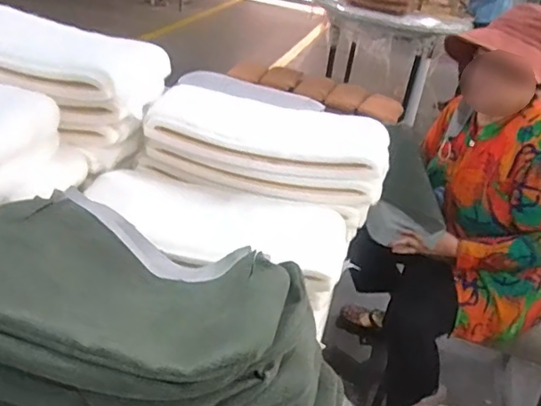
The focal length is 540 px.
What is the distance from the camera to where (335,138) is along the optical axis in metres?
1.031

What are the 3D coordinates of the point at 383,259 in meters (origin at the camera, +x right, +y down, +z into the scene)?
(0.419, 0.210, 2.010)

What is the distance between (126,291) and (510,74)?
112.4cm

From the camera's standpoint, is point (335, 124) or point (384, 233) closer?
point (335, 124)

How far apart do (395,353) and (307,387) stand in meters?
1.208

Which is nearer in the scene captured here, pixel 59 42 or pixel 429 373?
pixel 59 42

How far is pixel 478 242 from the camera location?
1375 mm

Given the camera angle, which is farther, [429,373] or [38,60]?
[429,373]

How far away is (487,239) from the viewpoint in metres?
1.384

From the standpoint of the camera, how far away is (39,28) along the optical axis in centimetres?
102.6

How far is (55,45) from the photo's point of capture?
3.324ft

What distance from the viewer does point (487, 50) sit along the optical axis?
1.360m

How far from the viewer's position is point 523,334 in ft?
5.053

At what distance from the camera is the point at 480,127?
1455 millimetres

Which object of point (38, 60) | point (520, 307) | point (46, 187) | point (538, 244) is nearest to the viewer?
point (46, 187)

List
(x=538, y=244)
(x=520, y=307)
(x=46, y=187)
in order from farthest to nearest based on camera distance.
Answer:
1. (x=520, y=307)
2. (x=538, y=244)
3. (x=46, y=187)

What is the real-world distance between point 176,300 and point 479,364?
165.7 centimetres

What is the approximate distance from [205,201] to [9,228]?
0.372 metres

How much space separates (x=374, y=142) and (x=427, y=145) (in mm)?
651

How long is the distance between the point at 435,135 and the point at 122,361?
1297 millimetres

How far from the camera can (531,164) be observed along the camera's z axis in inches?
51.84

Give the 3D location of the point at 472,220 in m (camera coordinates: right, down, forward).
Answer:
(0.530, 0.046, 1.421)

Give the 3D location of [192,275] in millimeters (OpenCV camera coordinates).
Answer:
(-115, 107, 797)
